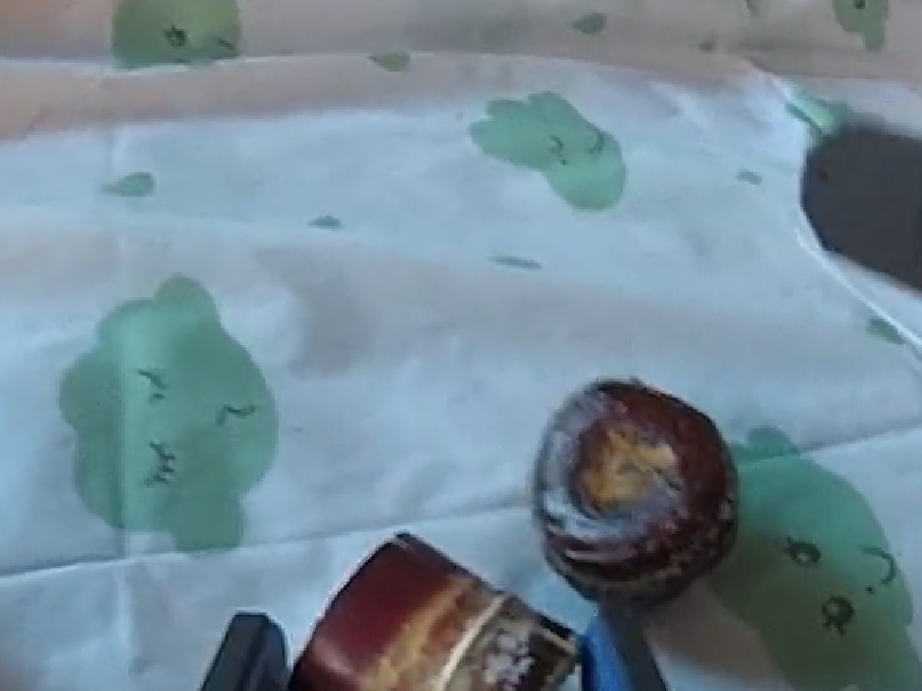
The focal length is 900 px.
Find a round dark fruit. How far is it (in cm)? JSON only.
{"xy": [635, 493], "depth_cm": 14.5}
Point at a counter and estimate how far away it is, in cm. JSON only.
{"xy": [194, 199], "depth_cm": 22.7}
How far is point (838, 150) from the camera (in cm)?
10.3
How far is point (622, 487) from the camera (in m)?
0.147
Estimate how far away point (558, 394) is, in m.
0.190
